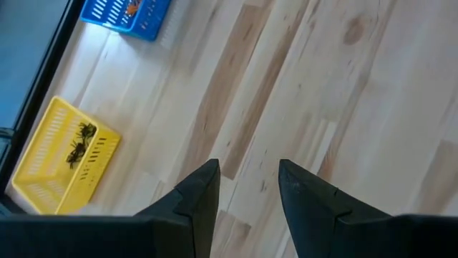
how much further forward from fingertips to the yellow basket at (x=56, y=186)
roughly 226 millimetres
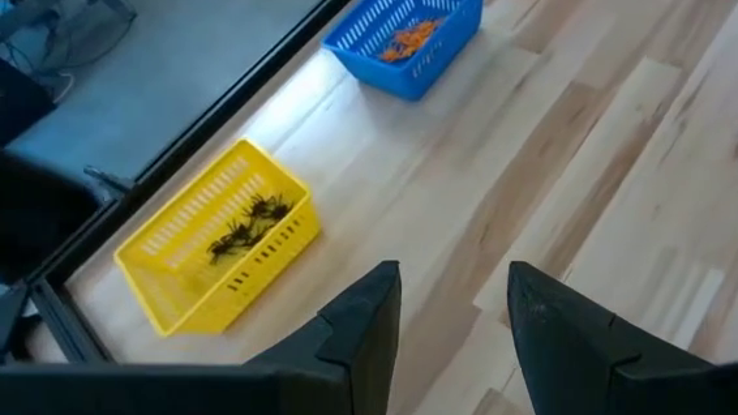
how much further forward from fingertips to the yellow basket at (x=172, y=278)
roughly 245 millimetres
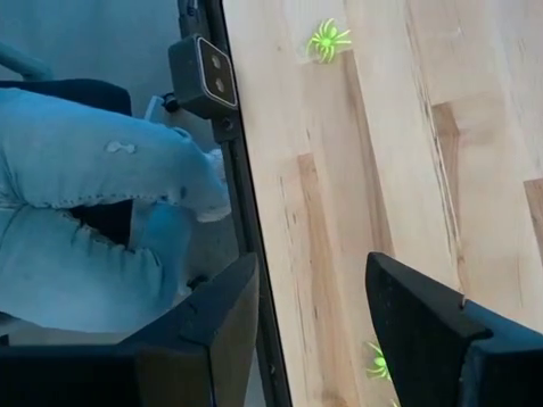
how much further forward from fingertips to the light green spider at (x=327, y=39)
roughly 209 millimetres
